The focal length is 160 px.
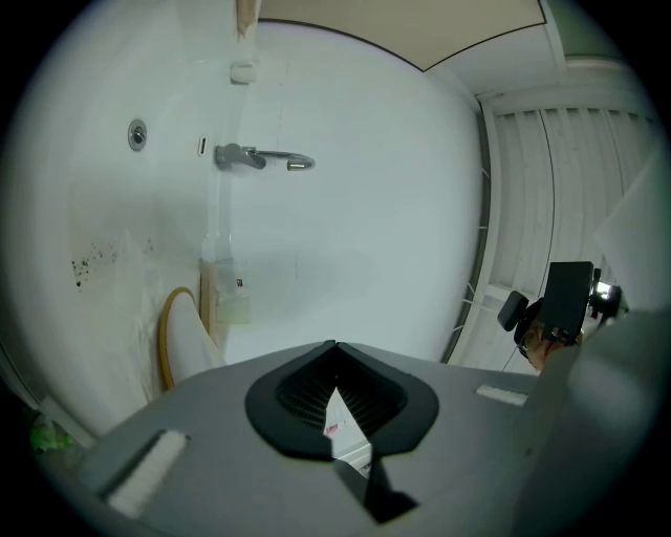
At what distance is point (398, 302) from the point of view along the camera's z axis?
822 millimetres

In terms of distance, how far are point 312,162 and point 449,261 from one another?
1.10m

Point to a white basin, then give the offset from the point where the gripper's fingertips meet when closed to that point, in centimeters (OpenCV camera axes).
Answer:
[358,211], offset (7.9, -26.7, 47.7)

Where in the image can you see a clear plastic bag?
[223, 285]

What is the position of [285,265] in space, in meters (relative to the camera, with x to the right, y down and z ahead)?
(-0.168, -0.003, 0.520)

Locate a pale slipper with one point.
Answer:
(181, 340)

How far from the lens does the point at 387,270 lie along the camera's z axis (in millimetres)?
724

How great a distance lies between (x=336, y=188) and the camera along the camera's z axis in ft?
1.73

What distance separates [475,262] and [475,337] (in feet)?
2.50

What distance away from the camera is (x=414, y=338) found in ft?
3.33

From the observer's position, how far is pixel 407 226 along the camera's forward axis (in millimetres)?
718

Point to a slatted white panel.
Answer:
[544,178]

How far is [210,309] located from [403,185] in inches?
32.71

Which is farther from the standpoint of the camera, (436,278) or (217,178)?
(436,278)

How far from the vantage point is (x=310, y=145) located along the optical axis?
455 millimetres

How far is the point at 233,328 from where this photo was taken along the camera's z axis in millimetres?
484

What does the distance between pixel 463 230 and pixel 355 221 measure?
100.3cm

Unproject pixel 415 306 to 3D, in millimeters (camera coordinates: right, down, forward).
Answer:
(502, 251, 910)

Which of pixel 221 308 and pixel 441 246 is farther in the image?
pixel 441 246

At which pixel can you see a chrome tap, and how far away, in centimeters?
(262, 159), 31.5 centimeters

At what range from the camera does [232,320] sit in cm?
37.4
